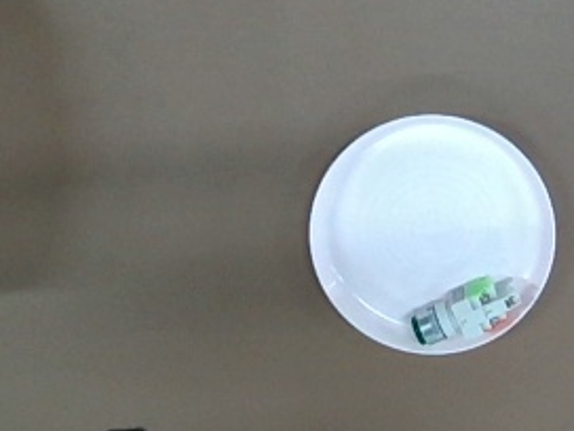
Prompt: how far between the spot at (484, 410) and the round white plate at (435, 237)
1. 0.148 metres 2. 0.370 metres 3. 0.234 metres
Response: 1.

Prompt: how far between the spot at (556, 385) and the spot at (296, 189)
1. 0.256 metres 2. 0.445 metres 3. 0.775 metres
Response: 1.

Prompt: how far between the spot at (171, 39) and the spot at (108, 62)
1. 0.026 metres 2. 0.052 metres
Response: 2.

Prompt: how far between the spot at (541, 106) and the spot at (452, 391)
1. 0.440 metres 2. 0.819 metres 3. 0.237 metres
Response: 3.

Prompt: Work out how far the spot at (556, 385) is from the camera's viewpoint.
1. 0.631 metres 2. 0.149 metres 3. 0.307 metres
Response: 1.

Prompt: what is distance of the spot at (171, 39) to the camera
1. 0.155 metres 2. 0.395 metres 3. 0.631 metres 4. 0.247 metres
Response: 3.

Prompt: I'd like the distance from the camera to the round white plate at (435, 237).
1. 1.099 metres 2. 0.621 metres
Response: 2.

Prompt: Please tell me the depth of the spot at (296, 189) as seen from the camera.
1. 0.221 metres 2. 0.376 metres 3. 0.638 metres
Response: 3.

